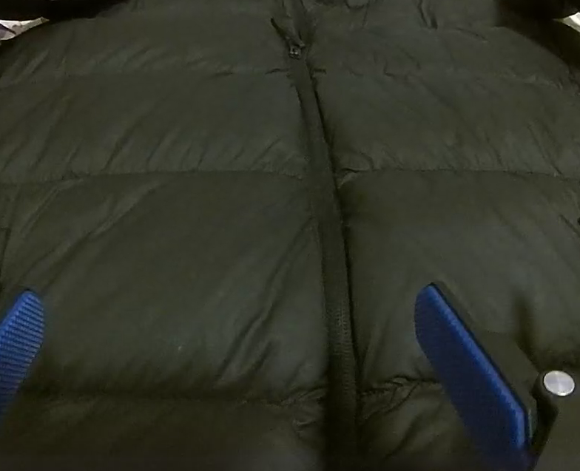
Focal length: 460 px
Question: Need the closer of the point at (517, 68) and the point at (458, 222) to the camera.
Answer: The point at (458, 222).

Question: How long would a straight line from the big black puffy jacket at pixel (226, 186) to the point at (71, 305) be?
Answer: Around 89 mm.

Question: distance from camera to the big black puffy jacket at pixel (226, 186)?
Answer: Around 208 mm.

